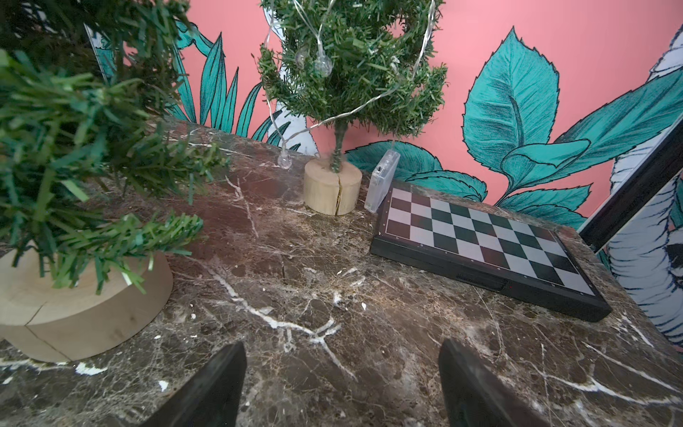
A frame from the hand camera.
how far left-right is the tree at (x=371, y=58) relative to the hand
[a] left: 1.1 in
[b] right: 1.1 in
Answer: b
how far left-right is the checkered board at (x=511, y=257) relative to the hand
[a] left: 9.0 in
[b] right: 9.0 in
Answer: b
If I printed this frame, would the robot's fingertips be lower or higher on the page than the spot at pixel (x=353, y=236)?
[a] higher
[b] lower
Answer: b
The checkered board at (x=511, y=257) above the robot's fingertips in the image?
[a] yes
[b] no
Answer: a
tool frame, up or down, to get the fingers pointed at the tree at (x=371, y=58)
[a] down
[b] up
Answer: b
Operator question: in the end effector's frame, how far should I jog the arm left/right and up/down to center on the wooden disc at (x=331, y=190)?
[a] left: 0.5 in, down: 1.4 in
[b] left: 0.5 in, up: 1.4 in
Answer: a
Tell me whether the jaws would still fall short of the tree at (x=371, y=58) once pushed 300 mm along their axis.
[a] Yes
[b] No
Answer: b
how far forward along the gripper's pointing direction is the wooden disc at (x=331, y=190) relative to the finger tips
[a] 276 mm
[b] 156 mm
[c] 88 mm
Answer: a
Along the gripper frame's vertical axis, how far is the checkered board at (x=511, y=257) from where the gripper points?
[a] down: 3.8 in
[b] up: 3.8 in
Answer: a
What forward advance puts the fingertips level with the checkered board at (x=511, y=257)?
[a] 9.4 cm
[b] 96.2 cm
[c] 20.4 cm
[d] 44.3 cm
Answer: c
